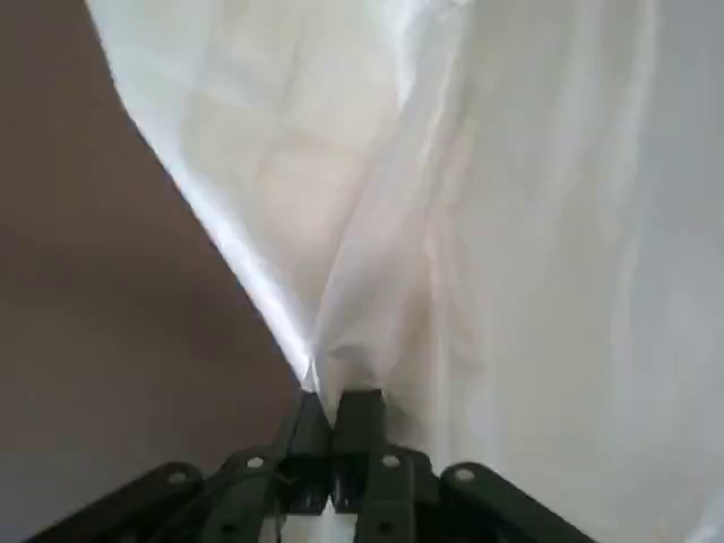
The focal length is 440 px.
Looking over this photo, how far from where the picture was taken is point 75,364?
195 mm

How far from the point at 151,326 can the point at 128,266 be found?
0.029 meters

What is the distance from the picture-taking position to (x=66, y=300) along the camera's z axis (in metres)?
0.191

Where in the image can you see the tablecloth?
[510, 225]

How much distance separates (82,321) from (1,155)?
7.6 centimetres

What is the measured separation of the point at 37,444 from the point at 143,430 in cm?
4.7

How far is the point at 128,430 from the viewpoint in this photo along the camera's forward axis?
7.93 inches

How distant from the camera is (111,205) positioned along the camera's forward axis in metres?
0.189

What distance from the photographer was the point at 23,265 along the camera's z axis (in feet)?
0.616

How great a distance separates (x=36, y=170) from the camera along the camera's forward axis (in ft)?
0.603

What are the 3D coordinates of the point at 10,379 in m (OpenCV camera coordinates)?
(-0.159, 0.046, 0.194)

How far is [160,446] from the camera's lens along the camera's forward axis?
204 millimetres

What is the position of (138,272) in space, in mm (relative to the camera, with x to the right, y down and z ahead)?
(-101, -2, 193)

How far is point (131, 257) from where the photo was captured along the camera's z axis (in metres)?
0.192

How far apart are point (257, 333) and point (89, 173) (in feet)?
0.326
